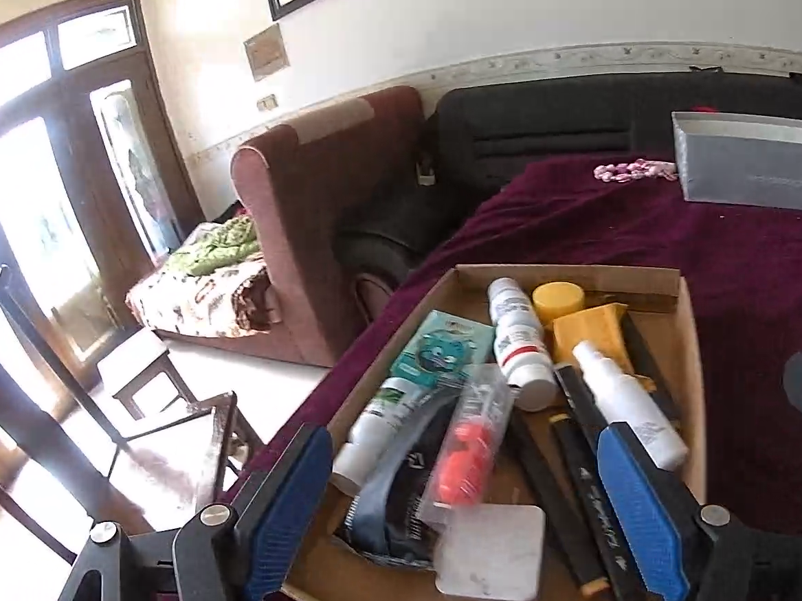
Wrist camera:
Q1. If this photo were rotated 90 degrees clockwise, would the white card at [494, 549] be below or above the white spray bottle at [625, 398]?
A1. above

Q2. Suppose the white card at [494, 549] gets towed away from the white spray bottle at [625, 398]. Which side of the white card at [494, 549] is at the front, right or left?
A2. left

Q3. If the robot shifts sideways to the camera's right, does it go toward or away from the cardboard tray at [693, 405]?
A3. toward

